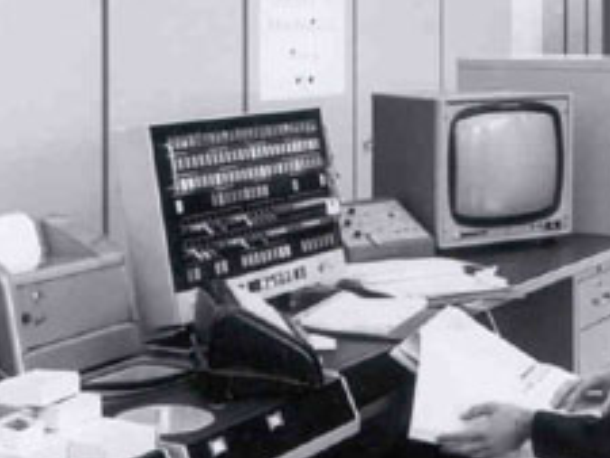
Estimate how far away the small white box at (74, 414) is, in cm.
216.6
